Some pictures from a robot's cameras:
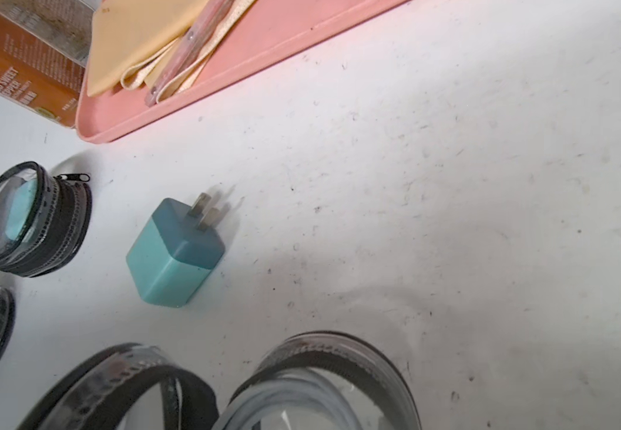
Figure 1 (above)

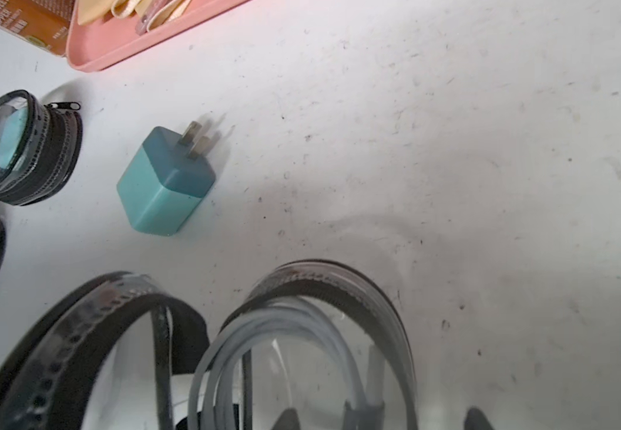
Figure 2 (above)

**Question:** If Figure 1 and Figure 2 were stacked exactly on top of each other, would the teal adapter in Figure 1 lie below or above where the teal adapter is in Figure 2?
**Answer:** below

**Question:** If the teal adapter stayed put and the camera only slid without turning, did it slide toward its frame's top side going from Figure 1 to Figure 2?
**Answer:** no

